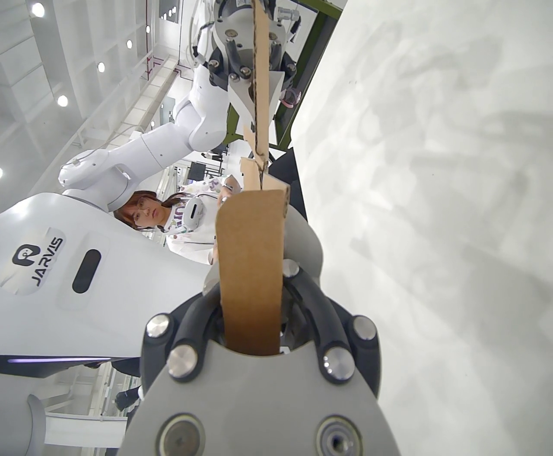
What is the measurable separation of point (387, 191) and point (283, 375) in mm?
282

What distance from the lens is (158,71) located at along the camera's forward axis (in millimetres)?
5420

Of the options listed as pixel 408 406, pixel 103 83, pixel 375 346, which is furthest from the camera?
pixel 103 83

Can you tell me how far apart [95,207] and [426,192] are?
20.71 inches

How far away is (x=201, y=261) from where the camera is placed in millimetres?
957

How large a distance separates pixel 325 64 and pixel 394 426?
2.197ft

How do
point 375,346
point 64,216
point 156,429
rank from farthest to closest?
1. point 64,216
2. point 375,346
3. point 156,429

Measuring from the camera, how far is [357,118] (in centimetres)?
35.2

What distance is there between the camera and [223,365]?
0.190ft

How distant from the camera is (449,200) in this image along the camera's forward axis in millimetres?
198

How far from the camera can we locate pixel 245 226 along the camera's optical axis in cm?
7.3

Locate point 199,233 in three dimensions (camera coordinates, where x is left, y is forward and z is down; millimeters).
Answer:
(348, 973, 83)

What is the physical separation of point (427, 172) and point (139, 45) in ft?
25.205

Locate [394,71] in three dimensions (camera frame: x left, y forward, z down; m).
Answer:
(-0.176, 0.280, -0.210)

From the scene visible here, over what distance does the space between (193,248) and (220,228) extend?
3.192ft

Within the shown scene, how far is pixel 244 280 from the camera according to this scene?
77 mm

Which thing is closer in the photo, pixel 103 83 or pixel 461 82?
pixel 461 82

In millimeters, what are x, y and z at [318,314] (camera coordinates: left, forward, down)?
(-16, 70, 34)

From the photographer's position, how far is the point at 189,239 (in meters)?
0.964

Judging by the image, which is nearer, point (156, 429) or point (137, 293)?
point (156, 429)

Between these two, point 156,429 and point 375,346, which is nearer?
point 156,429

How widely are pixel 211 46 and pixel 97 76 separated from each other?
6.359 m

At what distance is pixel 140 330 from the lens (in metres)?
0.337
